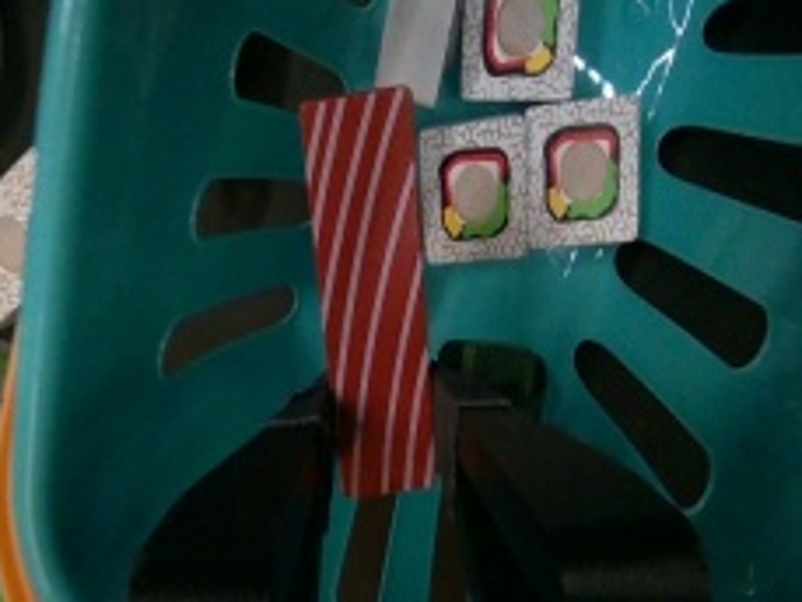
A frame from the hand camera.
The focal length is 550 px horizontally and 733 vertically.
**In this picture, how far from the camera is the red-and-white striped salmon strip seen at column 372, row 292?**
0.127 metres

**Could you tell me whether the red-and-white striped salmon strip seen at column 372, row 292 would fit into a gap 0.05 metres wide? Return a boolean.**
true

